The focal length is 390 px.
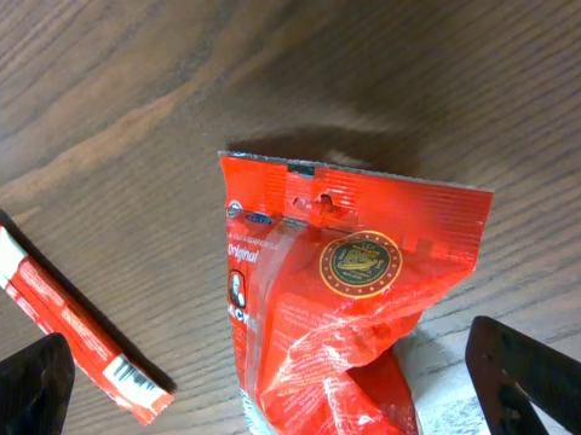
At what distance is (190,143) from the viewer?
196mm

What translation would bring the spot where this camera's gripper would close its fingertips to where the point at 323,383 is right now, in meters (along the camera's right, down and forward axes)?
(0.020, 0.026, 0.050)

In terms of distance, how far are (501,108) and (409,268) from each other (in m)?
0.09

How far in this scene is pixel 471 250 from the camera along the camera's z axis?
12.1 cm

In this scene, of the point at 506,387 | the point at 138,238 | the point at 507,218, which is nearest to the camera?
the point at 506,387

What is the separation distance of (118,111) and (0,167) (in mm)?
93

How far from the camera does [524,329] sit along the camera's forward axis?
176 millimetres

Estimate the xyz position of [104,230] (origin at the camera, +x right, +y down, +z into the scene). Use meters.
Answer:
(-0.106, 0.007, 0.216)

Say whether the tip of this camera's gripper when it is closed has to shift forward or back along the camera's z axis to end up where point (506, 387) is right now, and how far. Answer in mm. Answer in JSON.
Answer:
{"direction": "back", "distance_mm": 18}

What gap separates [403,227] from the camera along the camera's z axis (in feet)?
0.42

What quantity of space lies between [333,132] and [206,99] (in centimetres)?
6.5

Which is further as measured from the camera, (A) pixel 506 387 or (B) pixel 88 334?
(B) pixel 88 334

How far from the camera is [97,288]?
223mm

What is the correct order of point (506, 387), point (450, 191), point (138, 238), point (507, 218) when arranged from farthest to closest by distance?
point (138, 238)
point (507, 218)
point (450, 191)
point (506, 387)

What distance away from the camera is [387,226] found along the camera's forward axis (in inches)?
5.14

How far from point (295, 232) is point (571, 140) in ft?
0.38

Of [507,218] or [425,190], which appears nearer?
[425,190]

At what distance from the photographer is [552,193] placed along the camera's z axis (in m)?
0.17

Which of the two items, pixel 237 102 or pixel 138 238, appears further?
pixel 138 238

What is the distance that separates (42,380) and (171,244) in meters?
0.13

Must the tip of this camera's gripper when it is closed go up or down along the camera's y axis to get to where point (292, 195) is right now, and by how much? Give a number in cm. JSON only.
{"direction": "up", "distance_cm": 4.3}

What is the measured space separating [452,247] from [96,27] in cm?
20.1

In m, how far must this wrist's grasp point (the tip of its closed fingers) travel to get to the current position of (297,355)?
0.05

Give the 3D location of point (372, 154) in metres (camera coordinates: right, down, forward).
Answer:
(0.036, -0.028, 0.178)

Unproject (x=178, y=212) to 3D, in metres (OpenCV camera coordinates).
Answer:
(-0.059, -0.003, 0.204)

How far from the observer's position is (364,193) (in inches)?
5.21

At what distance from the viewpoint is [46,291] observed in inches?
8.73
